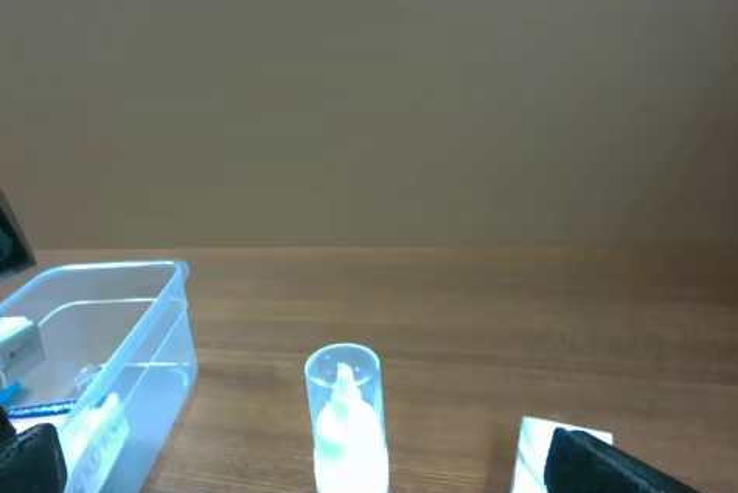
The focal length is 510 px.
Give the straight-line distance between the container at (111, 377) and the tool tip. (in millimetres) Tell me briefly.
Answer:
Around 228 mm, I'd say.
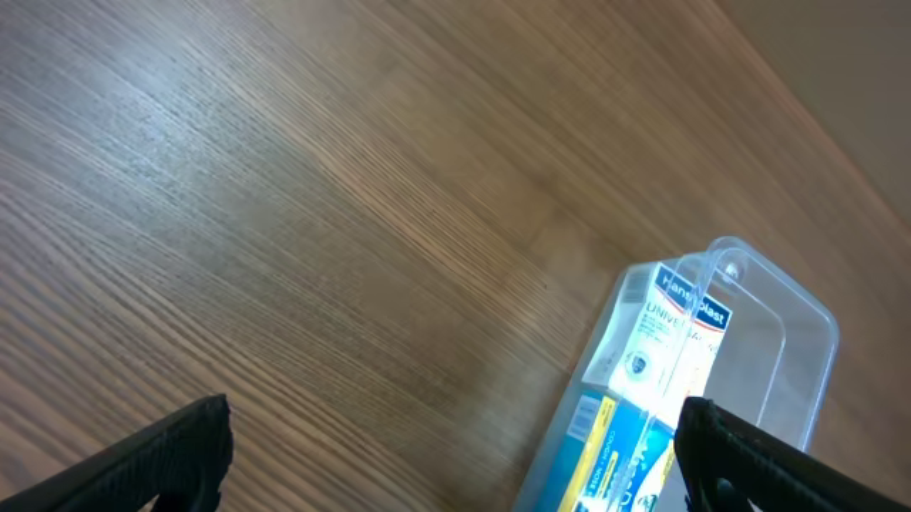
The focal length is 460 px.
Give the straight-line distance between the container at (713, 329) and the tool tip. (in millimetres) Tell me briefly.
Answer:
Around 328 mm, I'd say.
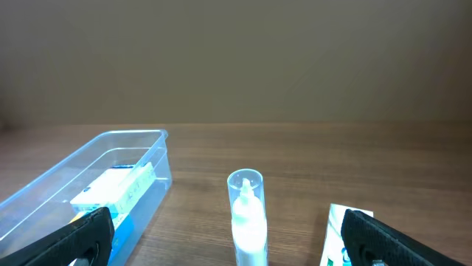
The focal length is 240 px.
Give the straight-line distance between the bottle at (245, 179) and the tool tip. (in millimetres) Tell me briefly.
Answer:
Around 98 mm, I'd say.
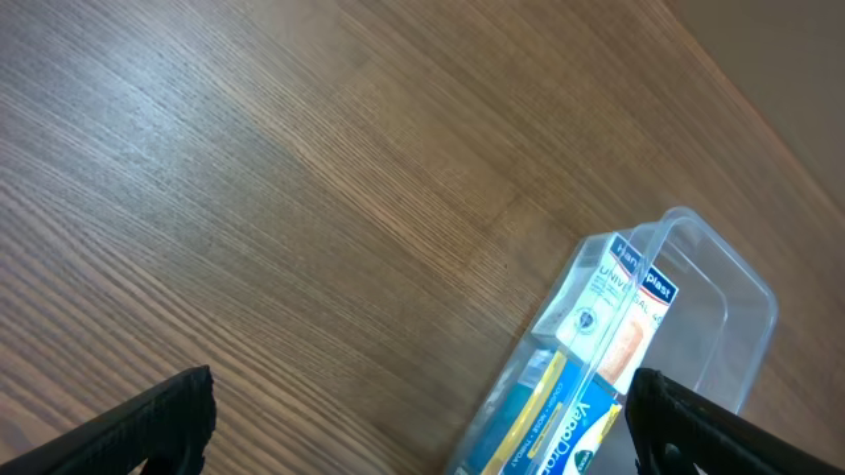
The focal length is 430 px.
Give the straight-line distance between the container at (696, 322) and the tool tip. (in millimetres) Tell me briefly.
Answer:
Around 441 mm, I'd say.
